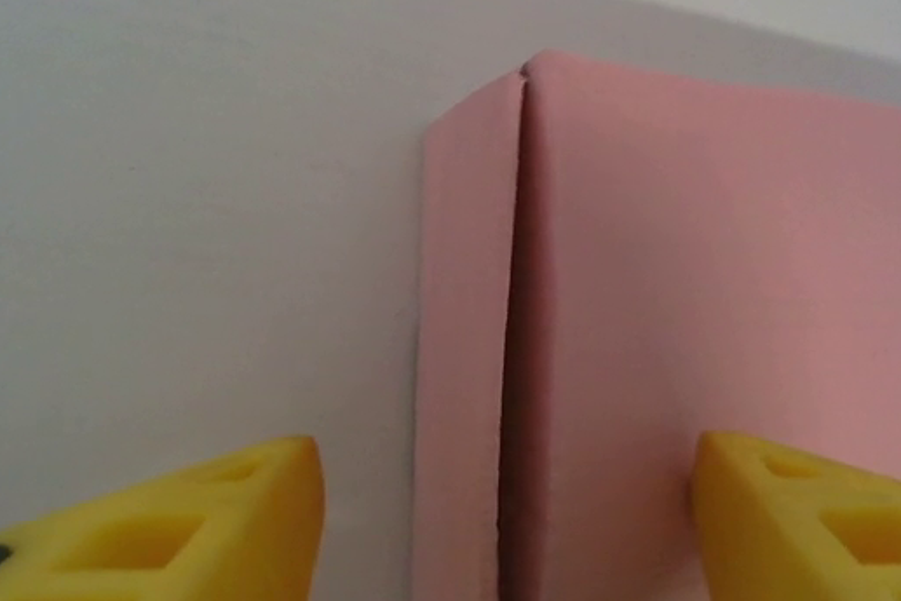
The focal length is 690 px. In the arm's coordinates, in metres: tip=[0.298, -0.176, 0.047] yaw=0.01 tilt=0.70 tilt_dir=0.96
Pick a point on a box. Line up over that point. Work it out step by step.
Box: pixel (790, 284)
Where the gripper would land: (517, 467)
Offset right in the picture ~ 0.043 m
Offset up in the picture ~ 0.025 m
Picture right, in the arm's axes = (cos(yaw), sin(yaw)) = (cos(0.01), sin(0.01)) = (1.000, 0.010)
Picture up, in the arm's axes = (-sin(yaw), cos(yaw)) = (-0.010, 1.000)
Move = offset right * picture right + offset up * picture up = 0.043 * (1.000, 0.010) + 0.025 * (-0.010, 1.000) = (0.043, 0.025) m
Target = tip + move = (0.298, -0.176) + (0.043, 0.025) = (0.341, -0.151) m
Length of the move = sqrt(0.043**2 + 0.025**2) = 0.050 m
Lined up already (within 0.02 m)? 0.050 >= 0.02, so no
